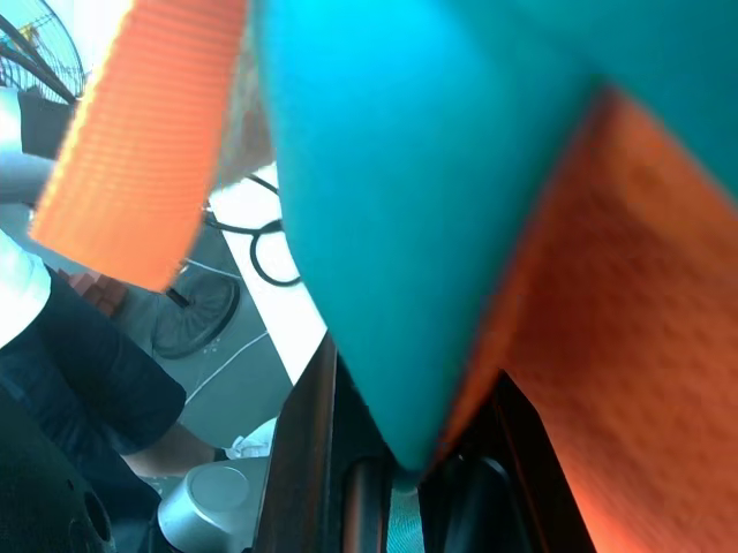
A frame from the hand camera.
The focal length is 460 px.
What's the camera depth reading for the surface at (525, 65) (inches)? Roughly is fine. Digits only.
3
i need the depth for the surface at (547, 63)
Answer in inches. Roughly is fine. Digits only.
3
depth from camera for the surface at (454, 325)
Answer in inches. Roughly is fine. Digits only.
3
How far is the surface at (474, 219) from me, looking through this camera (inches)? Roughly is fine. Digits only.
3
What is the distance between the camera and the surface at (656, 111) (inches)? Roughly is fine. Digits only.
3
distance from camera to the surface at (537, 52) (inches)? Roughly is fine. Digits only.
3
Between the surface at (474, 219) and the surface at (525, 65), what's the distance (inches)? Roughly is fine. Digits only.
1
